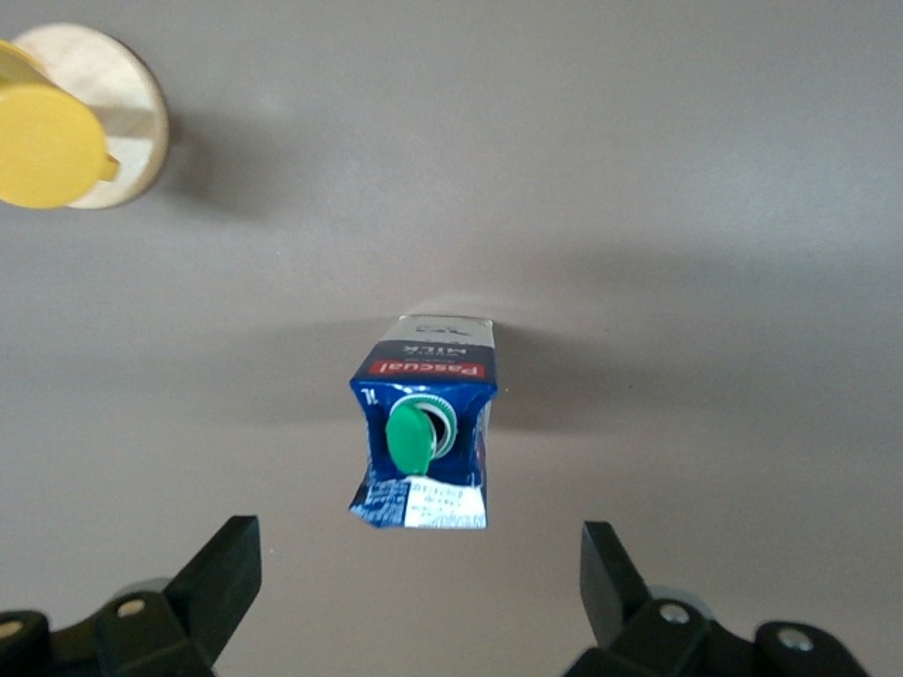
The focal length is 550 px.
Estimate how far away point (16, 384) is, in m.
0.465
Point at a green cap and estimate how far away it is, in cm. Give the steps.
Location: (409, 429)
Endpoints: (406, 404), (416, 474)
Size in pixels = √((416 - 406)² + (474 - 404)²) = 71 px
True size ≈ 3.2 cm
Distance from the camera = focal length · true size / size in pixels = 550 · 3.2 / 71 = 24.8 cm
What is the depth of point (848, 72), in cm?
39.5
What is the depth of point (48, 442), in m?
0.476
